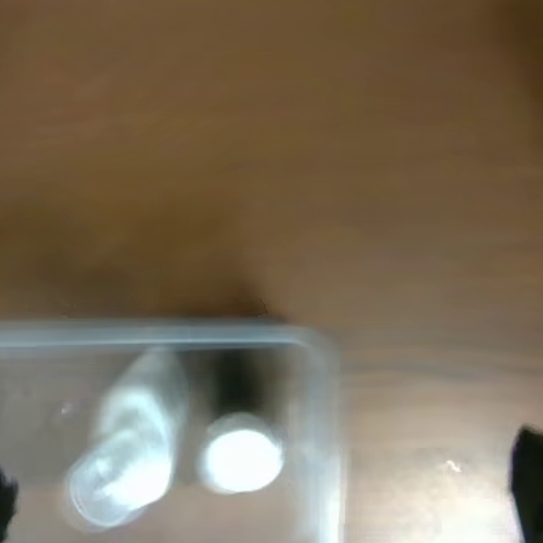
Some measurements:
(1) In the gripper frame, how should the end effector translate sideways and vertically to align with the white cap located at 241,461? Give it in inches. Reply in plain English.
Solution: You'd move 0.1 in right and 4.1 in down.
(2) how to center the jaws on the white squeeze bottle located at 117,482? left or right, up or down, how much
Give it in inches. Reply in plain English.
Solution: Just 1.9 in left and 3.8 in down.
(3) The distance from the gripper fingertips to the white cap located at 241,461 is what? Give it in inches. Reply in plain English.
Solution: Estimated at 5.9 in.
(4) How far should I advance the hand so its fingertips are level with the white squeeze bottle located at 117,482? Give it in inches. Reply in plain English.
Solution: Something like 3.5 in.
